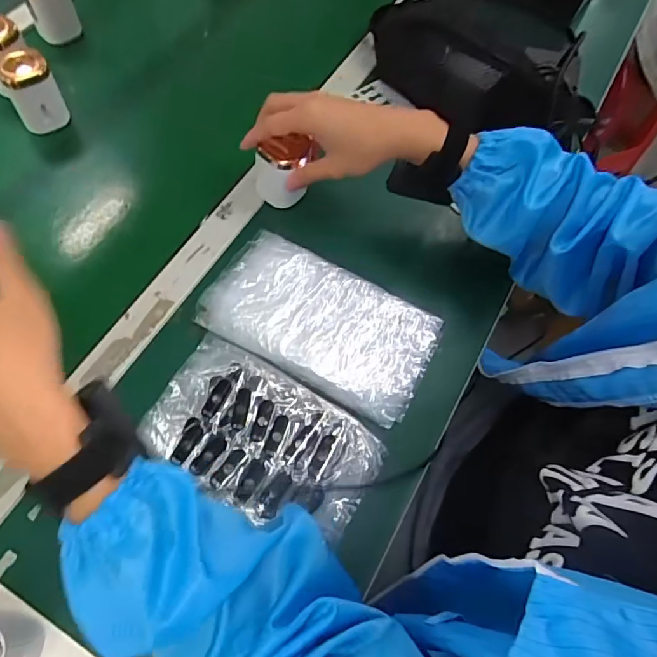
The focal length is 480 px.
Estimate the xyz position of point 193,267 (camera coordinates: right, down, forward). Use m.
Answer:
(-0.151, -0.067, 0.522)

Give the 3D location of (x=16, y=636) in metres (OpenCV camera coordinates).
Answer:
(-0.245, 0.241, 0.346)

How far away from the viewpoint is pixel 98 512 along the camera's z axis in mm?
257

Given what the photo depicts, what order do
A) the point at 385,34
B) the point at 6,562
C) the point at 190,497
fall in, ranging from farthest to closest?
the point at 385,34 > the point at 6,562 > the point at 190,497

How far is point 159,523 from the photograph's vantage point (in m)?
0.27

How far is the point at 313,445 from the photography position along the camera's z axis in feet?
1.42

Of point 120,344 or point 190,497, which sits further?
point 120,344

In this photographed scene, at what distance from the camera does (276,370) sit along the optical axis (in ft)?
1.50

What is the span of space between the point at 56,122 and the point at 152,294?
11.44 inches

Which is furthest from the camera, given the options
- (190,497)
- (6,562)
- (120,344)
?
(120,344)

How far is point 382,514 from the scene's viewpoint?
46.1 cm

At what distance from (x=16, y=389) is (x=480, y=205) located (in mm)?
414

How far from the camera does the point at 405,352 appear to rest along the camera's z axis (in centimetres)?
47.1

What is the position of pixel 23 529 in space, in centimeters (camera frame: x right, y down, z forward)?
(-26.0, 17.1, 38.0)

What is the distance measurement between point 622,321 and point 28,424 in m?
0.40

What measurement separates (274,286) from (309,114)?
16.7 cm

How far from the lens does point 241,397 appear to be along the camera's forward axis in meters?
0.44

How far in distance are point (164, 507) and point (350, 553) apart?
240 millimetres

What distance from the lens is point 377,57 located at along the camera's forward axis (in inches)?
26.87

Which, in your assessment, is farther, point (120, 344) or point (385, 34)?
point (385, 34)

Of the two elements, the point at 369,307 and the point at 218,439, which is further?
the point at 369,307

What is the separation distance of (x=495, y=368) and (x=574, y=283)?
172 mm

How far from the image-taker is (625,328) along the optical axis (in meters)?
0.35
